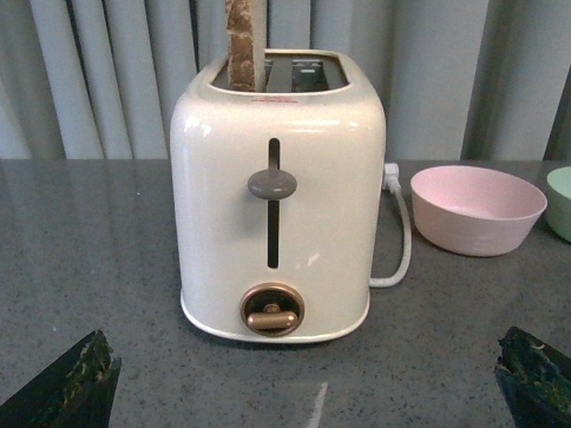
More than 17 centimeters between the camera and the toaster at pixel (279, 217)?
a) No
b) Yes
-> b
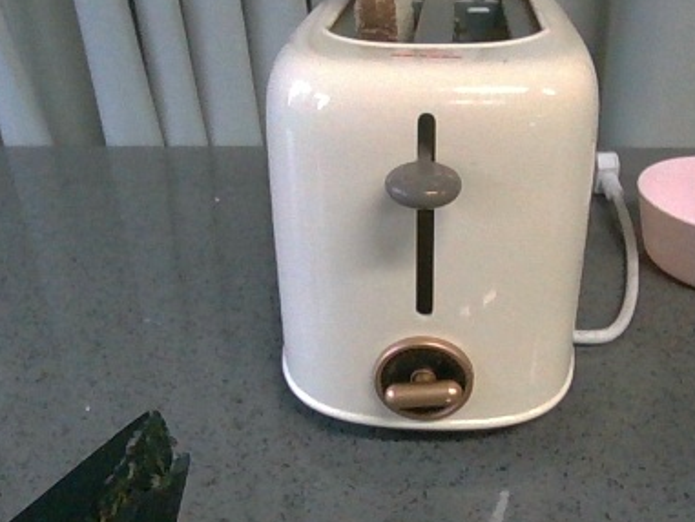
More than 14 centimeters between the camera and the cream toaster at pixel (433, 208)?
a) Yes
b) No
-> a
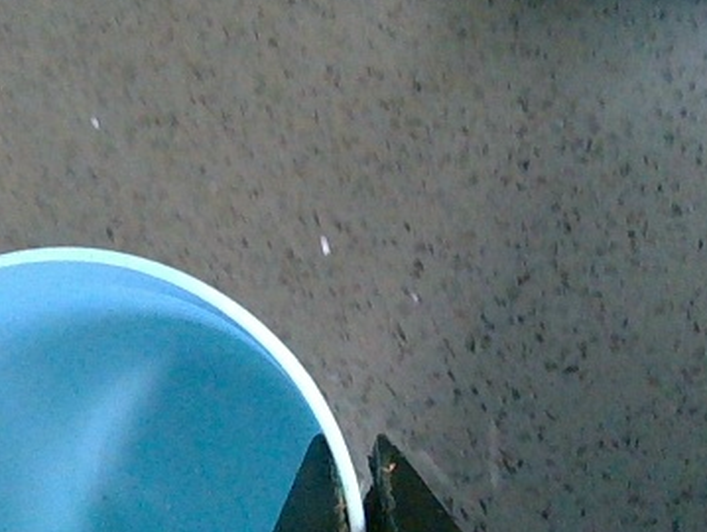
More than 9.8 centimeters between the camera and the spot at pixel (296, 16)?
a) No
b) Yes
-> b
